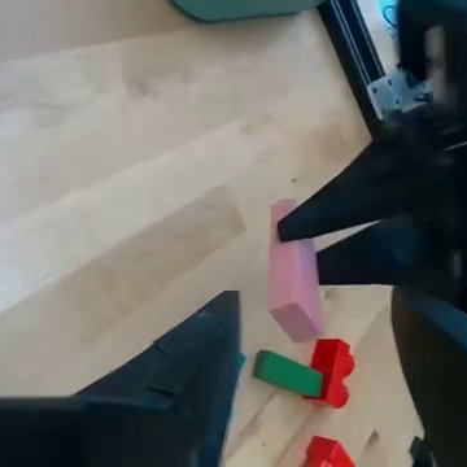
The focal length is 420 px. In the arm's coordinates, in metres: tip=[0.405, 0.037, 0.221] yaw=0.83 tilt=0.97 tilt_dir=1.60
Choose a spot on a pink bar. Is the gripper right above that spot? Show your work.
Pink bar: at (295, 276)
Spot straight below the gripper: (28, 334)
Offset right in the picture ~ 0.050 m
Offset up in the picture ~ 0.020 m
Picture right, in the arm's axes = (cos(yaw), sin(yaw)) = (cos(0.83), sin(0.83)) = (0.675, 0.738)
Picture up, in the arm's axes = (-sin(yaw), cos(yaw)) = (-0.738, 0.675)
Move = offset right * picture right + offset up * picture up = 0.050 * (0.675, 0.738) + 0.020 * (-0.738, 0.675) = (0.019, 0.050) m
New position = tip + move = (0.405, 0.037) + (0.019, 0.050) = (0.424, 0.087) m
Length of the move = sqrt(0.019**2 + 0.050**2) = 0.053 m
Lined up (within 0.02 m)? 0.053 >= 0.02, so no
